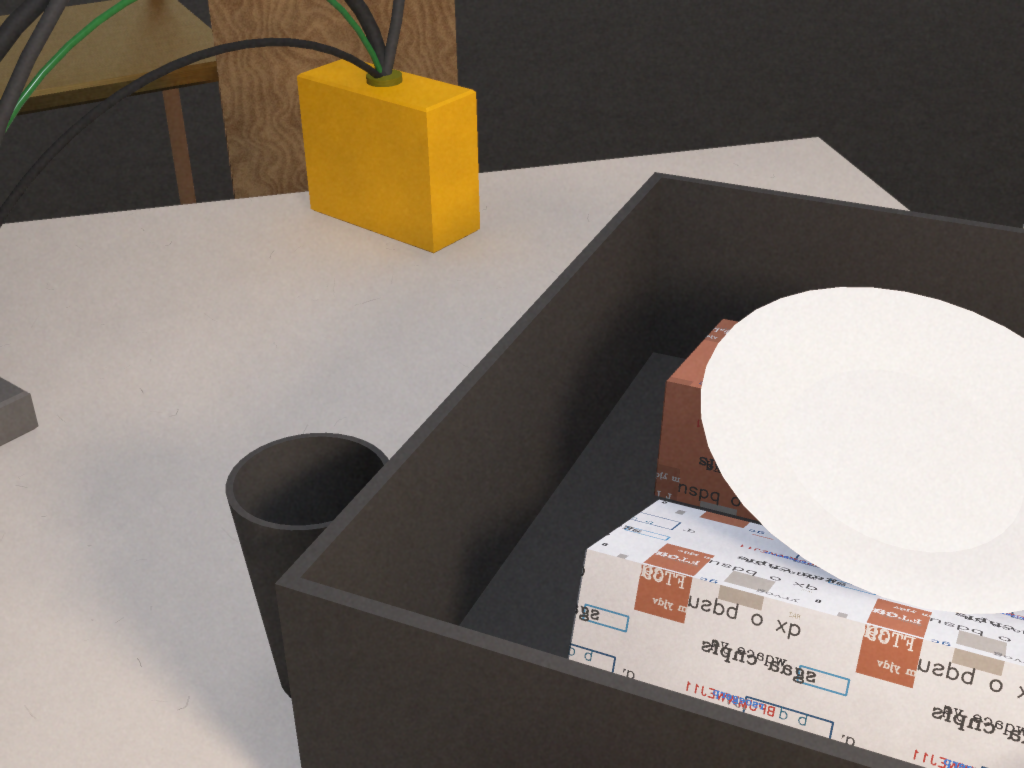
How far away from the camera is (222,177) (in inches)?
105.38

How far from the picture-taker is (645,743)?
1.334ft

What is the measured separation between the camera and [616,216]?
702 mm

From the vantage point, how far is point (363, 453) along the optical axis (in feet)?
1.791

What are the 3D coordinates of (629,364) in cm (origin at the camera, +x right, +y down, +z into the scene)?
(7.0, -1.2, 76.6)

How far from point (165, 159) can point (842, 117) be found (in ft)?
4.934

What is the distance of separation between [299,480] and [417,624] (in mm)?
149

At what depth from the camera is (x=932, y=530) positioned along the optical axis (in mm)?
525

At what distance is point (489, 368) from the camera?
22.32 inches

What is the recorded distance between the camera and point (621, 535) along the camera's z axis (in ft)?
1.685

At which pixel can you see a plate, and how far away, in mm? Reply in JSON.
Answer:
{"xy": [879, 441], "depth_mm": 557}

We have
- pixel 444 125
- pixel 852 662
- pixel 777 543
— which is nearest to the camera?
pixel 852 662

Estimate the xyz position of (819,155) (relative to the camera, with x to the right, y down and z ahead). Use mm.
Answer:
(261, -194, 1093)

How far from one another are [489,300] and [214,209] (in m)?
0.271

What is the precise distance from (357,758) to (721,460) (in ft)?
0.601

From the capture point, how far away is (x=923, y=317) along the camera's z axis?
0.599 m

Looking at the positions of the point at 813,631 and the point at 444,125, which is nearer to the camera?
the point at 813,631
